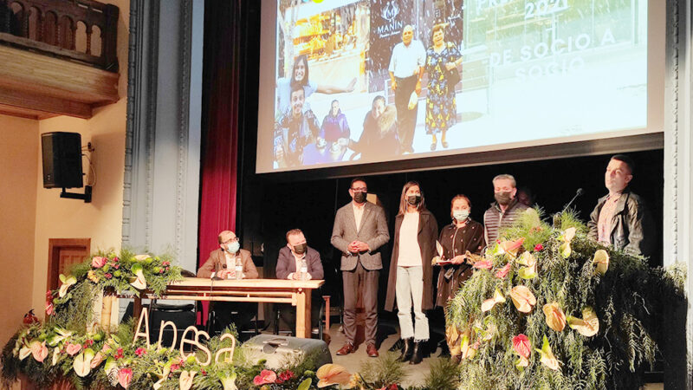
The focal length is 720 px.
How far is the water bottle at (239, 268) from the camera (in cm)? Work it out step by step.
Edge pixels: (238, 257), (239, 279)
Real span parallel to the image plane ≈ 16.2 cm
Span in pixels = √((239 − 238)² + (279 − 257)²) = 22 px
Distance = focal length × real span ÷ span in pixels = 720 × 16.2 ÷ 22 = 530.2 cm
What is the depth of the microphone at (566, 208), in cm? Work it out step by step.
Edge pixels: (581, 187), (553, 227)
Real span parallel to the image plane ≈ 21.4 cm
Span in pixels = √((581 − 553)² + (227 − 187)²) = 49 px
Distance = focal length × real span ÷ span in pixels = 720 × 21.4 ÷ 49 = 314.4 cm
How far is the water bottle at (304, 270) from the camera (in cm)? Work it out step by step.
Edge pixels: (302, 258), (305, 280)
Real span parallel to the image plane ≈ 15.8 cm
Span in pixels = √((305 − 302)² + (280 − 258)²) = 22 px
Distance = focal length × real span ÷ span in pixels = 720 × 15.8 ÷ 22 = 517.1 cm
